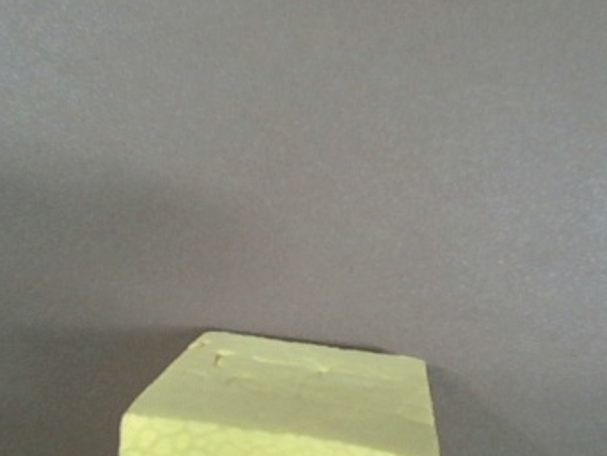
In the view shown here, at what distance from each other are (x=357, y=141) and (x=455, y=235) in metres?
0.037

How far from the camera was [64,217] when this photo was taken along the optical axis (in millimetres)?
188

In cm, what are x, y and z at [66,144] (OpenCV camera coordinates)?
(-6.3, -2.2, 18.8)

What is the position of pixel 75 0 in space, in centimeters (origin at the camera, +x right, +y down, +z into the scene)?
(-6.0, -5.9, 18.8)

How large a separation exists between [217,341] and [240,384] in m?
0.028

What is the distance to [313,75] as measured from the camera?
0.618 feet

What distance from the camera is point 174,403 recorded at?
0.127 m

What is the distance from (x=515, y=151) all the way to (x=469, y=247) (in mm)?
29

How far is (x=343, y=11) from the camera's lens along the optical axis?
18.8 centimetres

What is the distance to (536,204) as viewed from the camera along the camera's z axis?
7.45 inches

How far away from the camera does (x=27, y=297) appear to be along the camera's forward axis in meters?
0.189

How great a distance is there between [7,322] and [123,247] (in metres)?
0.038

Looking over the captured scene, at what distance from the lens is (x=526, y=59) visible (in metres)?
0.189

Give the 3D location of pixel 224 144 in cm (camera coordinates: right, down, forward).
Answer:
(-2.1, -2.2, 18.8)

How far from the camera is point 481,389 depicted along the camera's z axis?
0.189m

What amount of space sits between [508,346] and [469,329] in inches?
0.48

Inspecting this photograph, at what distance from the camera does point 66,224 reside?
0.618 ft

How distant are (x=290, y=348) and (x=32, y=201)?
8.1 cm
